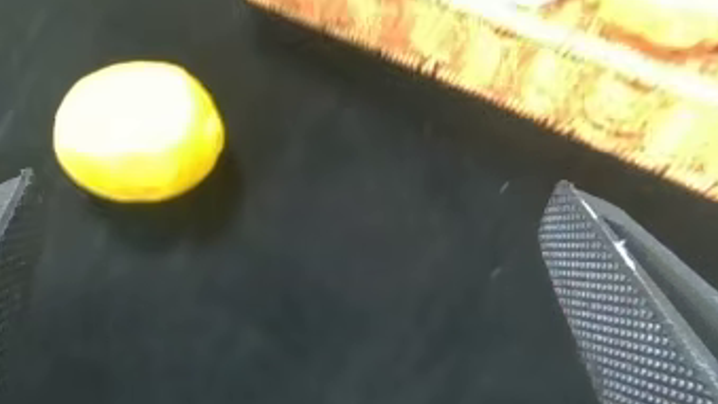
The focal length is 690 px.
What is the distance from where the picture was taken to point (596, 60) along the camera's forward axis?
0.898 ft

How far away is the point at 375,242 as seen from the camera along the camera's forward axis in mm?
323

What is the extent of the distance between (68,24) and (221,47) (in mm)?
98

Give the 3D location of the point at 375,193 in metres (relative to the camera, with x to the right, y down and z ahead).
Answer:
(0.007, -0.004, 0.332)

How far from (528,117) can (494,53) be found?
0.04 meters

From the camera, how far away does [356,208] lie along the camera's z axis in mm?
330

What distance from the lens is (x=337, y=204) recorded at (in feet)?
1.09

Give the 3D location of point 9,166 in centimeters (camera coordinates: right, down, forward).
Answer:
(-19.2, -2.1, 35.4)

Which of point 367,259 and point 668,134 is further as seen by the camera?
point 367,259

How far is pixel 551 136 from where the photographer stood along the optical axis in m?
0.34

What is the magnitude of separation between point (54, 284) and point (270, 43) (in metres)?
0.17

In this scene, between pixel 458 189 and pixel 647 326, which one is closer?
pixel 647 326

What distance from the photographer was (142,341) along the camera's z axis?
0.31 meters

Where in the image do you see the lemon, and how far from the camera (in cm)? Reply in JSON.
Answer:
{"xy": [134, 132], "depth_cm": 30.0}

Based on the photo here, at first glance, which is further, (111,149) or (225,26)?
(225,26)

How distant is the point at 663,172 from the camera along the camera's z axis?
1.057ft

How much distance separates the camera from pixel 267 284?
319 millimetres

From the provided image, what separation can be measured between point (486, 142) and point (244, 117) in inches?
4.68
